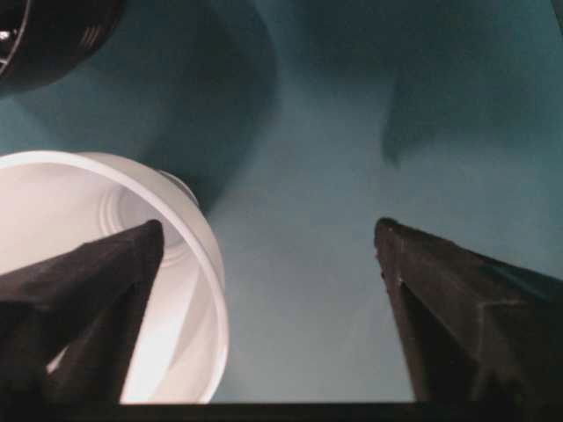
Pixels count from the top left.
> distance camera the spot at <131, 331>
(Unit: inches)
Maybe 4.2 inches.
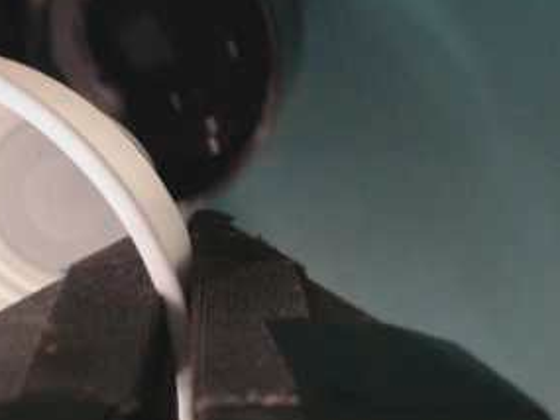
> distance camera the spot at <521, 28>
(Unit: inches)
Maybe 12.5 inches.
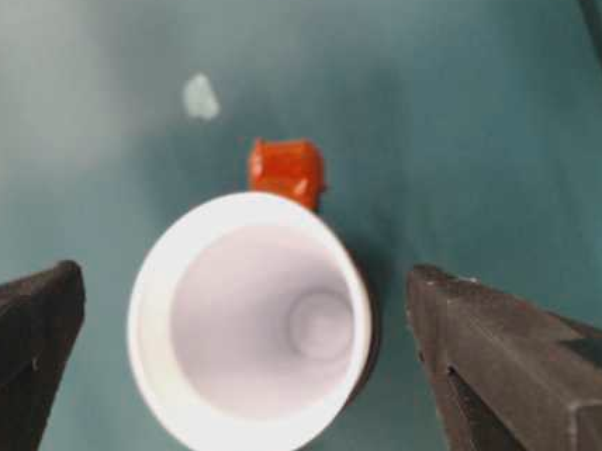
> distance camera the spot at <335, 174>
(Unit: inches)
Maybe 14.1 inches.
